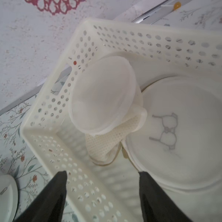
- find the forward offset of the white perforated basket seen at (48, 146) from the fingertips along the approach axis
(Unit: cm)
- Approx. 12.4 centimetres
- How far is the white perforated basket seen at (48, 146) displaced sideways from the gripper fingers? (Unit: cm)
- Left by 10.7 centimetres
